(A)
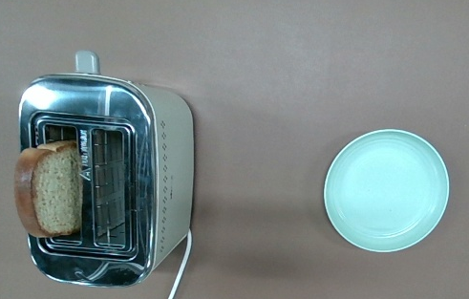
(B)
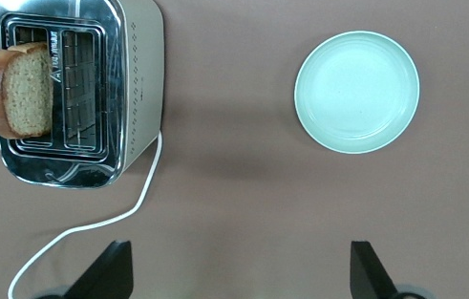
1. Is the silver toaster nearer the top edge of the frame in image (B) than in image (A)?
Yes.
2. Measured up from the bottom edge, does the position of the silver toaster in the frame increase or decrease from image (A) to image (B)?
Increase.
